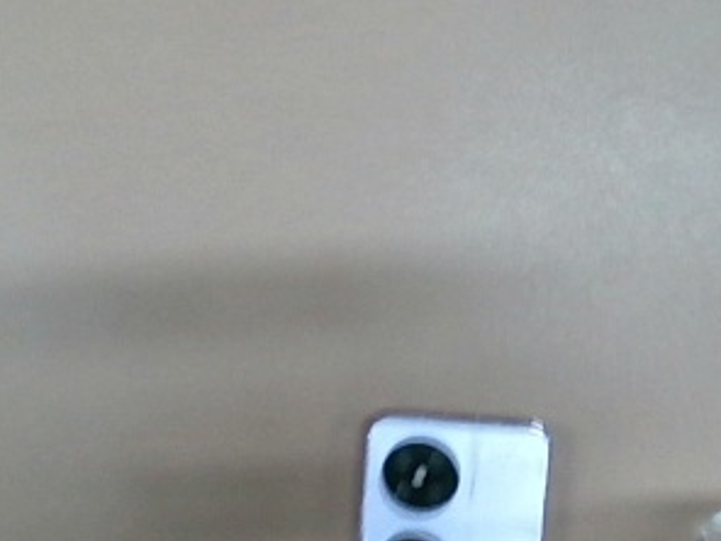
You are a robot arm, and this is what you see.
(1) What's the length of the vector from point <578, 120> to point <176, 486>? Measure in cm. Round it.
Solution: It's about 23 cm.
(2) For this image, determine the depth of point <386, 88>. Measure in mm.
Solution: Looks like 389 mm.
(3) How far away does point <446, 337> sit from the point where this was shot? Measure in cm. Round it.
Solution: I'd estimate 39 cm.
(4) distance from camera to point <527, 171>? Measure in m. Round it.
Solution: It's roughly 0.38 m from the lens.
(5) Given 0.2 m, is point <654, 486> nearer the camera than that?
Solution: No
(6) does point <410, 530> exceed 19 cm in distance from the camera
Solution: Yes
